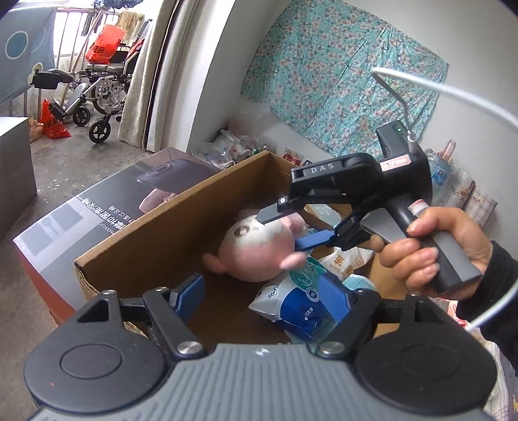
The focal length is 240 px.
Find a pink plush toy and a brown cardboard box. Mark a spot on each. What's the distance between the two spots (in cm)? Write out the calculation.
Pink plush toy: pixel (254, 252), depth ≈ 29.7 cm
Brown cardboard box: pixel (187, 227), depth ≈ 28.7 cm
Offset across the image ≈ 8.6 cm
Depth offset = 29.7 - 28.7 = 1.0 cm
Straight-line distance = sqrt(offset across the image^2 + depth offset^2) = sqrt(8.6^2 + 1.0^2) = 8.7 cm
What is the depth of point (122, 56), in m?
1.30
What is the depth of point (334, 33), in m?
1.33
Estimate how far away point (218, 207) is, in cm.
34.8
